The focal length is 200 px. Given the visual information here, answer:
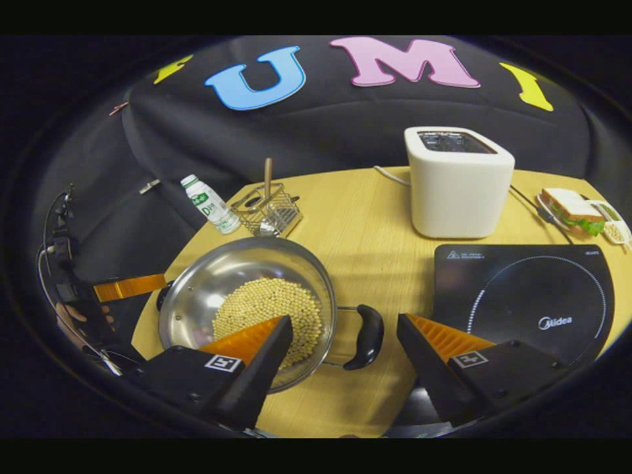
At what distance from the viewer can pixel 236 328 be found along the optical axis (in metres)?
0.257

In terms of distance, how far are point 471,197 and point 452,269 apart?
0.101 meters

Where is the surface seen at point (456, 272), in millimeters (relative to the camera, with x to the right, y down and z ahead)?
(148, 41, 169)

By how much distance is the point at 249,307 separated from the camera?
0.277m

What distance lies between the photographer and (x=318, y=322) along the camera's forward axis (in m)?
0.224

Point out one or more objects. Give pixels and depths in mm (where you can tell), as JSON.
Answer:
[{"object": "wire basket", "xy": [268, 210]}, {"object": "steel pot", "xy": [216, 276], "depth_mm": 312}, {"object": "black induction cooktop", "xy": [525, 296]}, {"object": "white toaster", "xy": [459, 184], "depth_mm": 168}, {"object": "milk bottle", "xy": [209, 204]}, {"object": "sandwich", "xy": [575, 209]}]

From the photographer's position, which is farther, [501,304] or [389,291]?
[389,291]

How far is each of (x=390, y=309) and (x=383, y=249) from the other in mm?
114

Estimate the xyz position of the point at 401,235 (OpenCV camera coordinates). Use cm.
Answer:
(14.2, -0.5, 31.4)

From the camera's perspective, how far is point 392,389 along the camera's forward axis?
13.8 cm

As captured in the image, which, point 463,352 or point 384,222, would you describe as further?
point 384,222

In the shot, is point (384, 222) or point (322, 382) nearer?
point (322, 382)

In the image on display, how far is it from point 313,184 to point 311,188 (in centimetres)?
2.9

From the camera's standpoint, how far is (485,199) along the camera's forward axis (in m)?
0.164

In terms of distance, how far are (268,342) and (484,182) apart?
0.261 meters

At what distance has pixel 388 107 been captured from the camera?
1.465ft

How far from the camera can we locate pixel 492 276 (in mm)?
142

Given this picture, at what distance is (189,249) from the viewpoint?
0.600 meters
